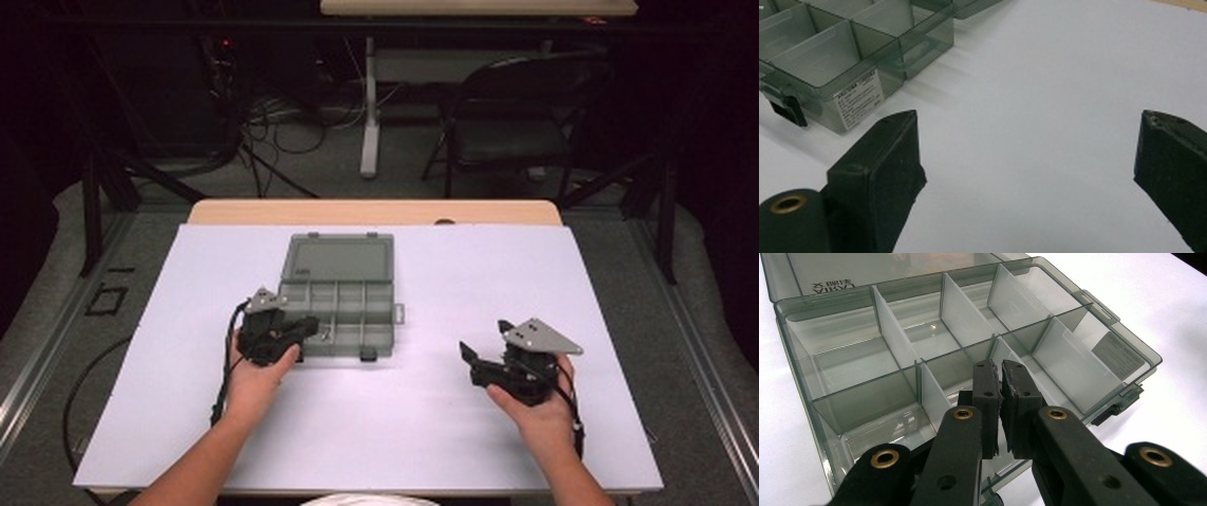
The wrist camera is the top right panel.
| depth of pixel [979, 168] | 0.20 m. |
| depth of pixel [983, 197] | 0.19 m. |
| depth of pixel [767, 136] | 0.22 m. |
